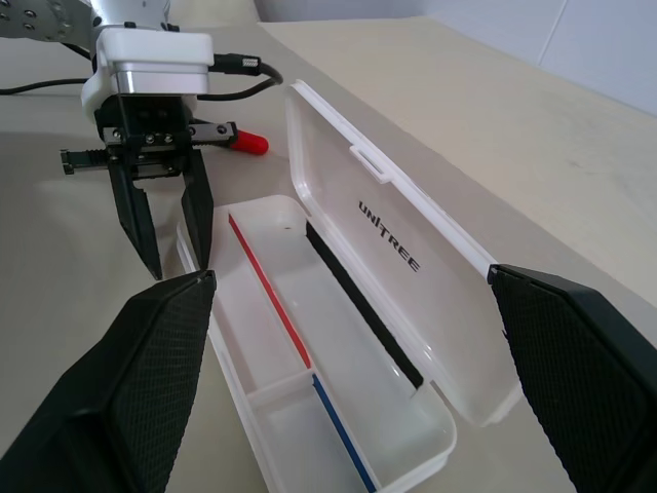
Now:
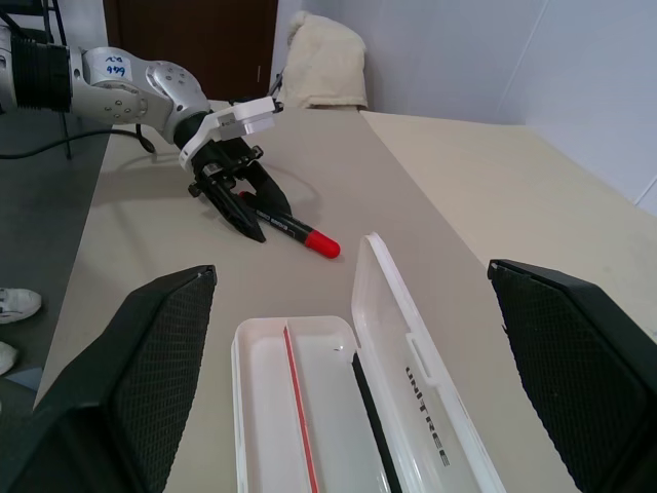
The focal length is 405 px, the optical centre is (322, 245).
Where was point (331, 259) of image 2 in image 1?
[260, 156]
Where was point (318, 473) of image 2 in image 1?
[298, 331]
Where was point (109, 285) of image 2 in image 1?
[22, 223]
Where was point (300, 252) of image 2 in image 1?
[227, 154]
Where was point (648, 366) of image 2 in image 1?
on the gripper
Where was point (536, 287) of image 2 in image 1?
on the gripper
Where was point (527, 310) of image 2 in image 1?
on the gripper
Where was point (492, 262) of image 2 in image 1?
on the gripper
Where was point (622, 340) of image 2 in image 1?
on the gripper
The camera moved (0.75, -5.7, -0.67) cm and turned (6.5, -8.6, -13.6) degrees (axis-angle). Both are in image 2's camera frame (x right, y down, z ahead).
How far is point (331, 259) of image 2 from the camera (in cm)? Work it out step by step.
Match in image 1: (260, 156)
Lens distortion: small
Without the rotation = (260, 156) rotated by (-6.5, 8.6, 13.6) degrees = (338, 199)
Parallax in y = 199 - 259 = -60 px
Pixels from centre = 199 - 245 = -46 px
Depth = (focal length · move down - pixels from centre · move ahead) / parallax = (405 · (-5.7) - (-46) · (-0.67)) / (-60) = (-2308.5 - 30.82) / (-60) = -2339.32 / (-60) = 39.0 cm
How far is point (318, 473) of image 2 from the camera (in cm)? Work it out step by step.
Match in image 1: (298, 331)
Lens distortion: small
Without the rotation = (298, 331) rotated by (-6.5, 8.6, 13.6) degrees = (333, 379)
Parallax in y = 379 - 473 = -94 px
Pixels from centre = 379 - 245 = 134 px
Depth = (focal length · move down - pixels from centre · move ahead) / parallax = (405 · (-5.7) - 134 · (-0.67)) / (-94) = (-2308.5 - (-89.78)) / (-94) = -2218.72 / (-94) = 23.6 cm
